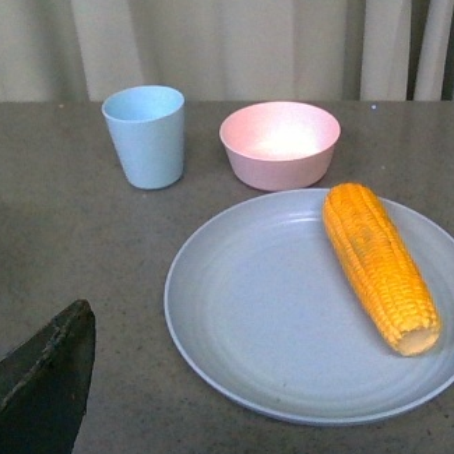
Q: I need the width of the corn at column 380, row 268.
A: 0.047 m.
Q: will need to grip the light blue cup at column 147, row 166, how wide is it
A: 0.066 m.
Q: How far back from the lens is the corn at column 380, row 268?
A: 0.382 m.
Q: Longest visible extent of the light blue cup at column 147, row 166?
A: 0.102 m.
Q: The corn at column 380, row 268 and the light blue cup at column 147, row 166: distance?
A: 0.259 m.
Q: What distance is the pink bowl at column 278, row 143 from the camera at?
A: 0.607 m.
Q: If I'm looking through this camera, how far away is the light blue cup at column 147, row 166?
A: 0.533 m.
